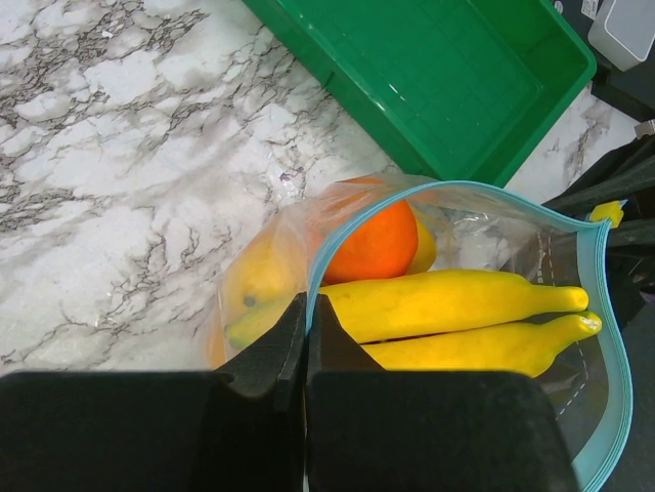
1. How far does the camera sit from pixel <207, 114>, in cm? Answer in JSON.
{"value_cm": 36.3}
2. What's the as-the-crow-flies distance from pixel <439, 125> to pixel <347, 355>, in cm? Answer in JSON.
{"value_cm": 39.4}
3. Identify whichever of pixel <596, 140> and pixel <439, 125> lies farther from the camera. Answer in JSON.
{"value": "pixel <596, 140>"}
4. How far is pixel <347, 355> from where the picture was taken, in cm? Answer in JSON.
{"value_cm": 8.8}
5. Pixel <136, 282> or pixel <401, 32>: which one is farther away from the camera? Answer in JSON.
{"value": "pixel <401, 32>"}
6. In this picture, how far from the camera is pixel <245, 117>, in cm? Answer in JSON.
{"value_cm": 37.3}
